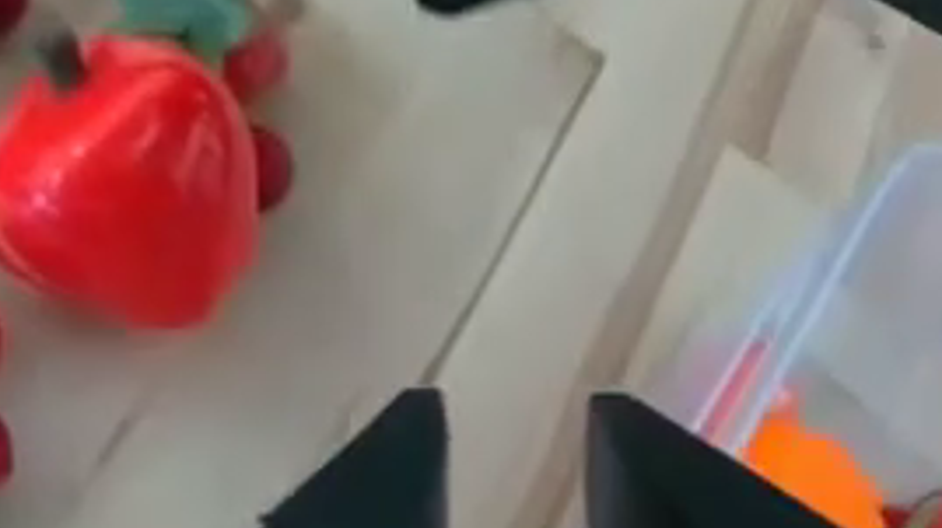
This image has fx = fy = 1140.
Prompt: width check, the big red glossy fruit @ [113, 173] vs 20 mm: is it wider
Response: Yes

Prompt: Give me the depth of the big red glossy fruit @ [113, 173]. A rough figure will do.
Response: 0.21 m

